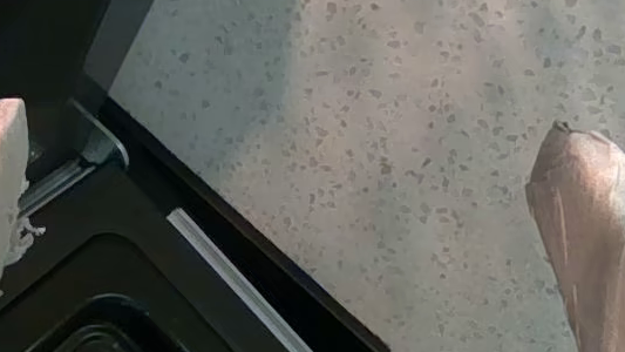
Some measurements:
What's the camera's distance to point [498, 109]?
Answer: Maybe 23.9 cm.
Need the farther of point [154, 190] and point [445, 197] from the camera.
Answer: Point [154, 190] lies farther out.
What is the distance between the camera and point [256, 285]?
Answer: Estimated at 30.9 cm.
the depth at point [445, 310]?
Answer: 28.0 cm, roughly.
